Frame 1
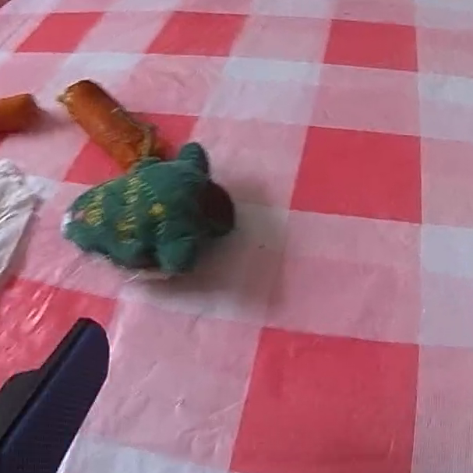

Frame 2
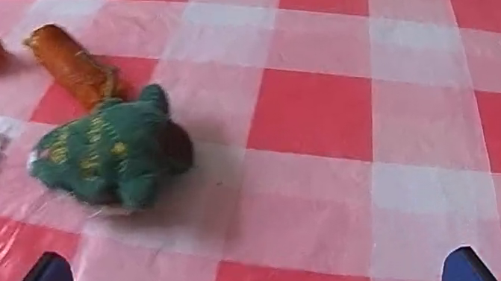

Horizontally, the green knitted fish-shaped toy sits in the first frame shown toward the left.
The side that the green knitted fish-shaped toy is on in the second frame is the left.
